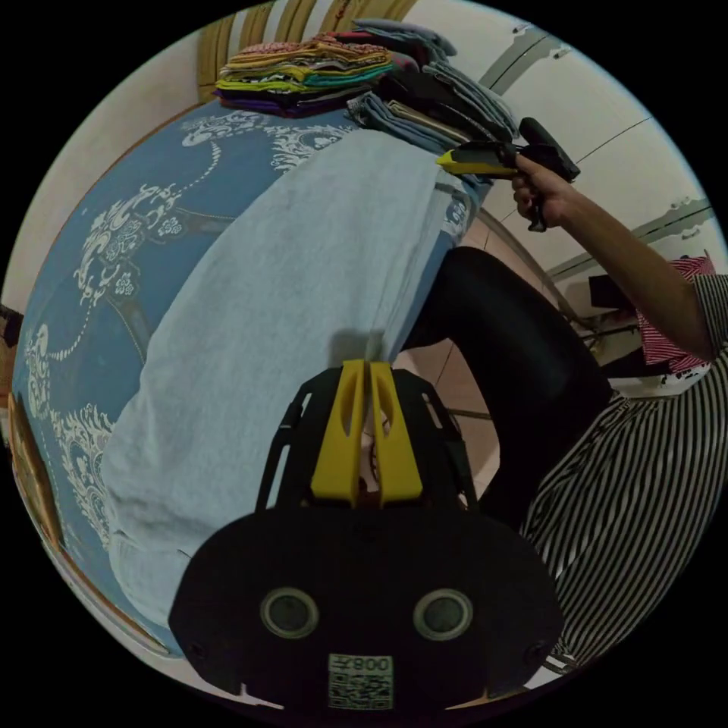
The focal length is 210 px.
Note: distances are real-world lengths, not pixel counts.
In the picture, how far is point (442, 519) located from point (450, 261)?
0.393 metres

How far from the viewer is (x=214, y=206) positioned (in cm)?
24.6

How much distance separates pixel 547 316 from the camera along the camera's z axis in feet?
0.839

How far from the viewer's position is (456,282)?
1.078 feet

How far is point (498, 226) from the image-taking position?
127.9 cm

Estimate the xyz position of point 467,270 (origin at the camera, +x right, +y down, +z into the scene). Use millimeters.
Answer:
(167, -172, 316)

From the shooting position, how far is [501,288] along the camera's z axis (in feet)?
0.949

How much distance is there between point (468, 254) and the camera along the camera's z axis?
322mm

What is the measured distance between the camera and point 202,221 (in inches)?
9.42

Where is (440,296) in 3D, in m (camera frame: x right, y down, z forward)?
(0.128, -0.134, 0.357)

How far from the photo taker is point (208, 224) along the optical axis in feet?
0.795

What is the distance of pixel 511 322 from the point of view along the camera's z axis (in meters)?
0.279

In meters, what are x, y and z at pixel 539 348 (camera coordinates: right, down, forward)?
(0.249, -0.034, 0.251)
